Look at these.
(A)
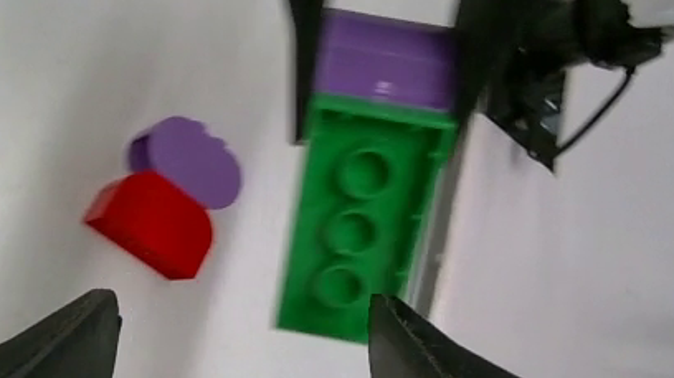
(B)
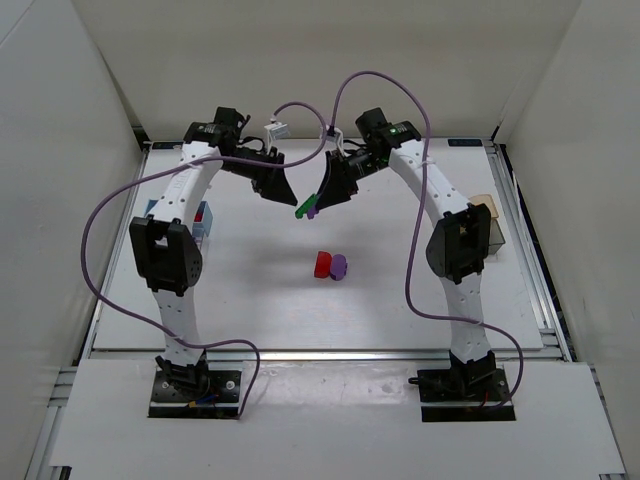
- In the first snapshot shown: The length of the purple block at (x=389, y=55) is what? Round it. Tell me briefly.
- Maybe 3 cm.
